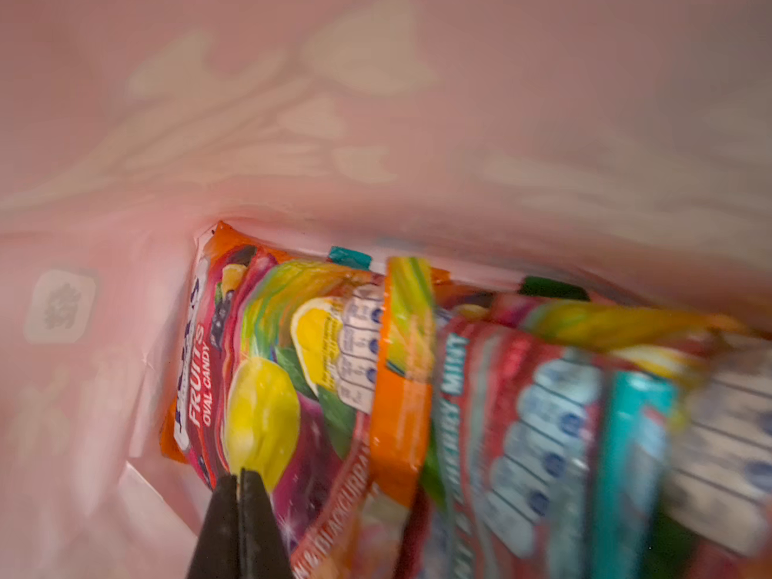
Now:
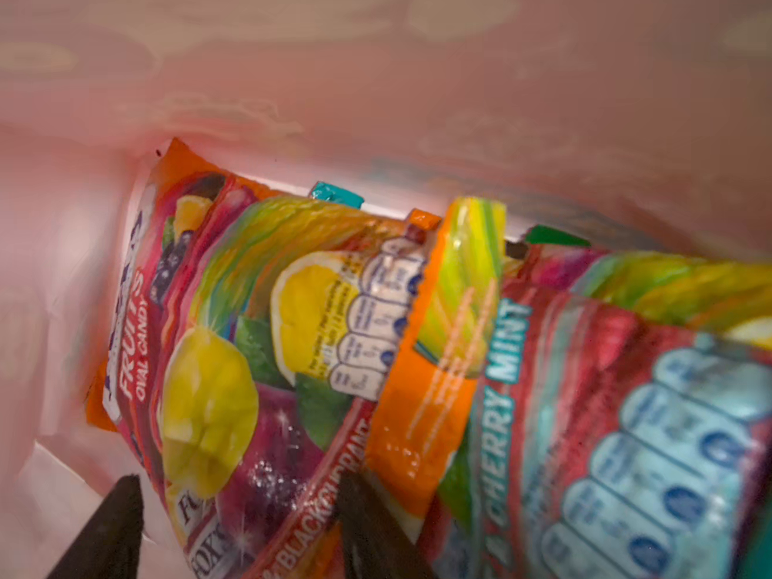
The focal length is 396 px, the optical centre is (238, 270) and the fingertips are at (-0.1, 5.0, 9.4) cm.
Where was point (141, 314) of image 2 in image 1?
[205, 356]
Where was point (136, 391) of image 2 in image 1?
[202, 418]
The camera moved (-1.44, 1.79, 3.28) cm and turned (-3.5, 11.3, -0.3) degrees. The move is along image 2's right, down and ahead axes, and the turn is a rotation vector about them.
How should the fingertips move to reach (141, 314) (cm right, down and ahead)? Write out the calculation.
Same point in image 1: (205, 356)
Lens distortion: small, but non-square pixels can throw off triangulation
Depth ≈ 14.1 cm
Right of the camera ≈ -3.4 cm
Down from the camera ≈ 1.4 cm
Offset = (right, down, depth) − fingertips = (-3.4, 1.4, 14.1) − (-0.1, 5.0, 9.4) = (-3.3, -3.6, 4.7) cm
Between the fingers? no
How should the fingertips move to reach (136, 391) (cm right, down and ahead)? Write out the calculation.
Same point in image 1: (202, 418)
Lens distortion: small, but non-square pixels can throw off triangulation
Depth ≈ 14.0 cm
Right of the camera ≈ -3.6 cm
Down from the camera ≈ 4.0 cm
Offset = (right, down, depth) − fingertips = (-3.6, 4.0, 14.0) − (-0.1, 5.0, 9.4) = (-3.5, -1.0, 4.6) cm
Between the fingers? no
